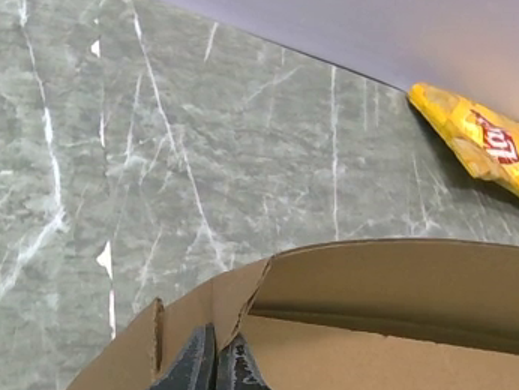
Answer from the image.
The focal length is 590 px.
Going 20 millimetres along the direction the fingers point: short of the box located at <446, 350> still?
Yep
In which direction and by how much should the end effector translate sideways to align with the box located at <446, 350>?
8.4 centimetres right, roughly.
